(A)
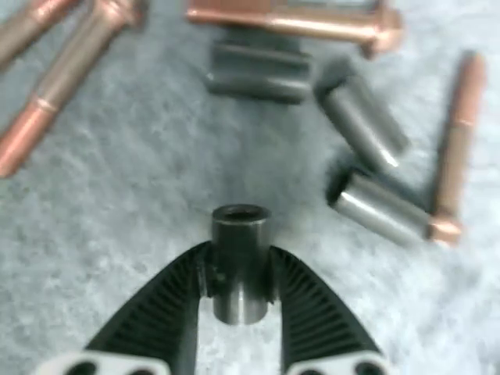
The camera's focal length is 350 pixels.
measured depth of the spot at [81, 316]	0.125 m
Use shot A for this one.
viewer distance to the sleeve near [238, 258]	0.105 m
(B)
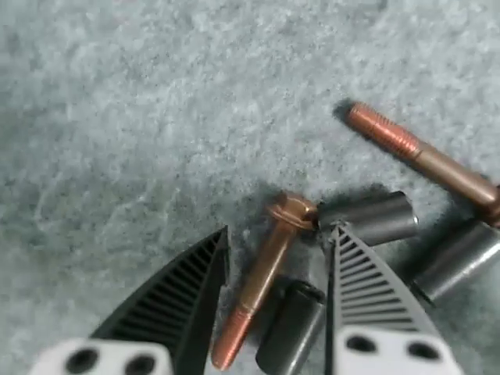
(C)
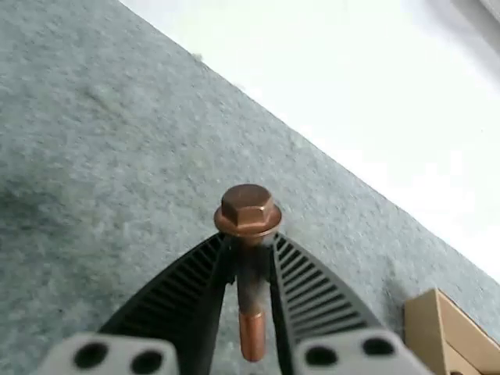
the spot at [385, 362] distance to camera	0.068 m
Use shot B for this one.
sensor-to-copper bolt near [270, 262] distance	0.118 m
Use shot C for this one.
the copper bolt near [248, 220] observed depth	0.109 m
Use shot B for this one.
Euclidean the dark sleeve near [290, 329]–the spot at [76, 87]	0.106 m
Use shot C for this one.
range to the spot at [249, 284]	0.120 m
